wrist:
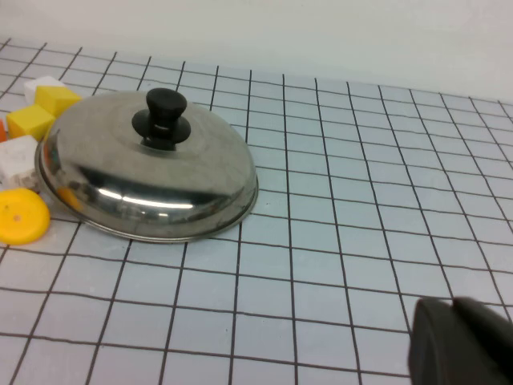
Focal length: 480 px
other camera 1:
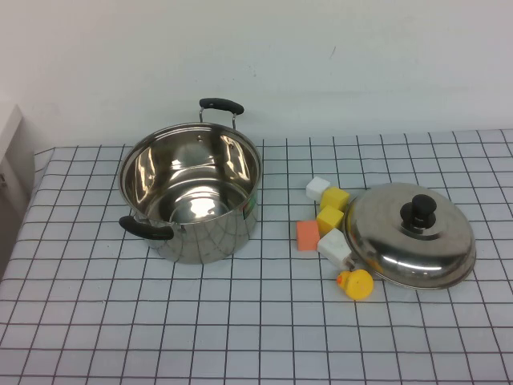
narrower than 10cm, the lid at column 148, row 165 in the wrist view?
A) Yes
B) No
B)
